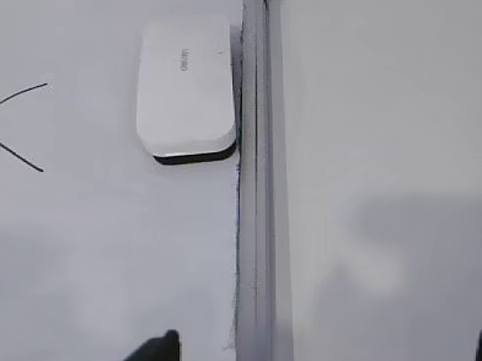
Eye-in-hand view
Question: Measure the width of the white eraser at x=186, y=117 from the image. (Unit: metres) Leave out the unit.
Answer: 0.062

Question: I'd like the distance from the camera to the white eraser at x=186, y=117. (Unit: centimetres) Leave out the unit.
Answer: 38.7

